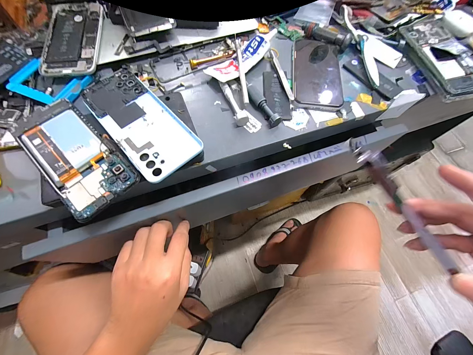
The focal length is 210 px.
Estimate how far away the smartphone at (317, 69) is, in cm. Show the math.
Edges: (317, 40), (317, 106)
Actual size across the line of sight ≈ 10.6 cm
Size in pixels = 106 - 40 = 66 px
Distance = focal length * actual size / size in pixels = 210 * 10.6 / 66 = 33.7 cm
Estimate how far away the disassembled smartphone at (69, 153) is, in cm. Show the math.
Edges: (36, 110), (109, 204)
Actual size across the line of sight ≈ 13.4 cm
Size in pixels = sqrt((109 - 36)^2 + (204 - 110)^2) = 119 px
Distance = focal length * actual size / size in pixels = 210 * 13.4 / 119 = 23.6 cm
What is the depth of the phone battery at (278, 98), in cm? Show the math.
Edges: (264, 71), (287, 120)
Actual size across the line of sight ≈ 8.2 cm
Size in pixels = sqrt((287 - 264)^2 + (120 - 71)^2) = 54 px
Distance = focal length * actual size / size in pixels = 210 * 8.2 / 54 = 31.9 cm
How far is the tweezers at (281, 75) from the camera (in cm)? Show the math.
Edges: (269, 50), (293, 101)
Actual size across the line of sight ≈ 8.8 cm
Size in pixels = sqrt((293 - 269)^2 + (101 - 50)^2) = 56 px
Distance = focal length * actual size / size in pixels = 210 * 8.8 / 56 = 33.0 cm
